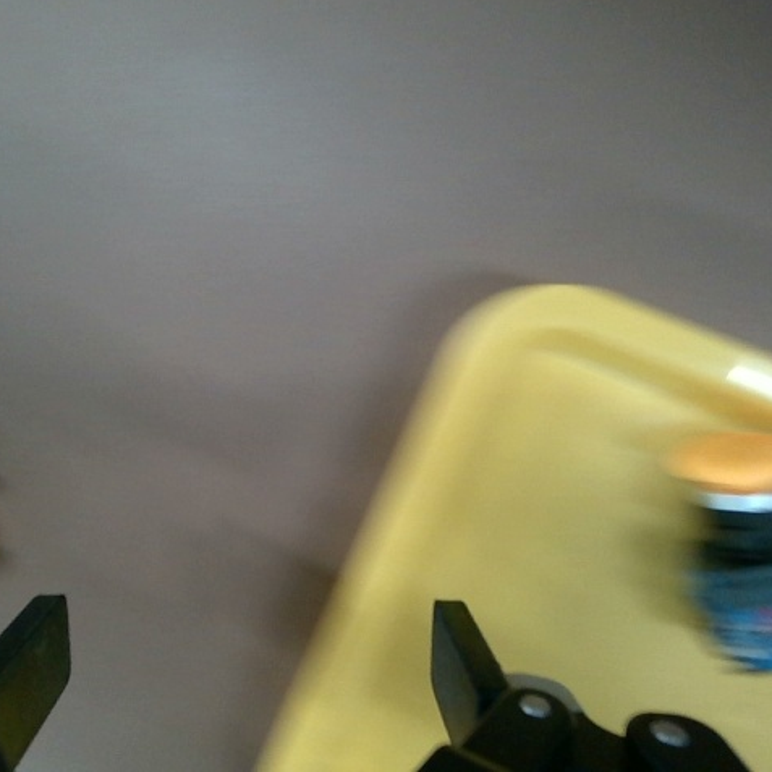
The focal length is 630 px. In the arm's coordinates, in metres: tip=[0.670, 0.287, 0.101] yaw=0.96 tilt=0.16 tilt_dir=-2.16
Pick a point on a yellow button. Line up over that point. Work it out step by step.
Yellow button: at (746, 528)
Spot straight below the gripper: (308, 497)
Error right in the image ≈ 0.156 m
Error up in the image ≈ 0.003 m
Image right, in the arm's axes = (cos(yaw), sin(yaw)) = (cos(0.96), sin(0.96)) = (0.574, 0.819)
Image up, in the arm's axes = (-sin(yaw), cos(yaw)) = (-0.819, 0.574)
Move = error right · image right + error up · image up = 0.156 · (0.574, 0.819) + 0.003 · (-0.819, 0.574) = (0.087, 0.129) m
Target = tip + move = (0.670, 0.287) + (0.087, 0.129) = (0.757, 0.416) m
Distance to move = √(0.087² + 0.129²) = 0.156 m
Already lined up (within 0.02 m)? 0.156 ≥ 0.02, so no
